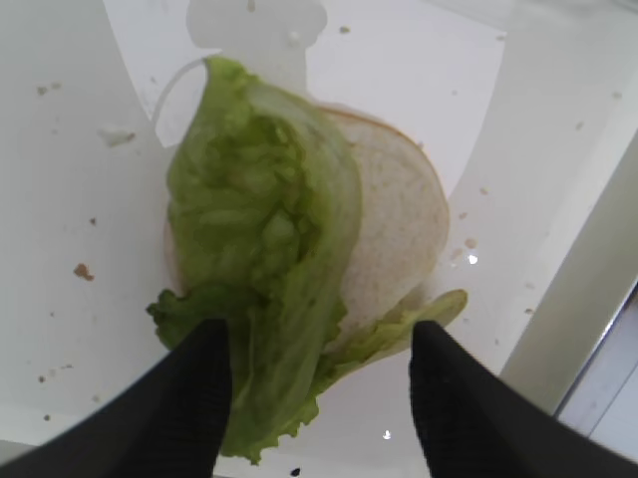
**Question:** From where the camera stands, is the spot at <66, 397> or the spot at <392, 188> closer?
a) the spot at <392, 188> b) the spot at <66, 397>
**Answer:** a)

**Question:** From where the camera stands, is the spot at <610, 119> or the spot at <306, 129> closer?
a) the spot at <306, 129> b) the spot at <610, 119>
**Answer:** a)

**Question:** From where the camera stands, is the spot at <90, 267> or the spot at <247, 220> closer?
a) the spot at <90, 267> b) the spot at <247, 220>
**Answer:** b)

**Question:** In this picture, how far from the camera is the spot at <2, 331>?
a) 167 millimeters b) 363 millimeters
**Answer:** a)

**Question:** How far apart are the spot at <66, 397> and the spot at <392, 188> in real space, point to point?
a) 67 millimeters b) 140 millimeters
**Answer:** b)

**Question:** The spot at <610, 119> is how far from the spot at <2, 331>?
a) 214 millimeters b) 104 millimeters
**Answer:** a)

